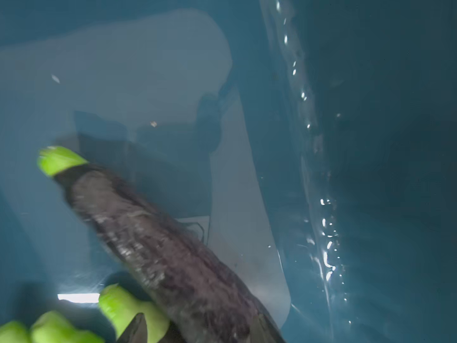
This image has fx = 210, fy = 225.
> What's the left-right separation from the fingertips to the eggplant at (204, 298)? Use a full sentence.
The horizontal offset in the image from the tool tip to the eggplant at (204, 298) is 0.1 in right.
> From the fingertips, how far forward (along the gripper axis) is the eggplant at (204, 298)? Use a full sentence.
The gripper's remaining advance to be level with the eggplant at (204, 298) is 0.3 in.
